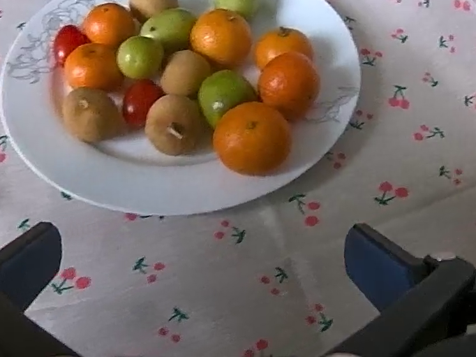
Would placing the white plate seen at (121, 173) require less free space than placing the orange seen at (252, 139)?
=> no
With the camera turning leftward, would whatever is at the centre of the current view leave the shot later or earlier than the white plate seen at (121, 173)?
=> earlier
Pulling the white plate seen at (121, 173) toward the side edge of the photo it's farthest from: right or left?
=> right
